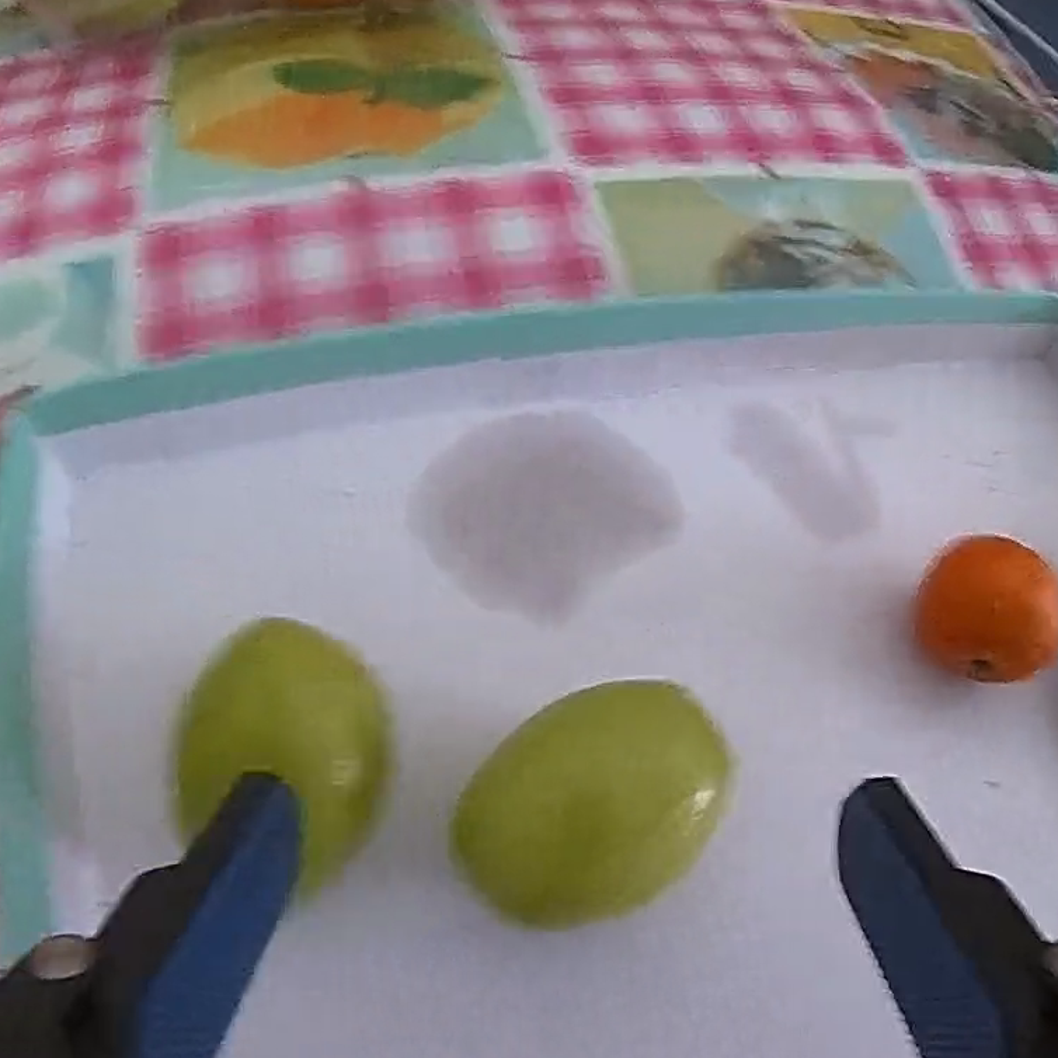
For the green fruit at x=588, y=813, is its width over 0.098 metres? No.
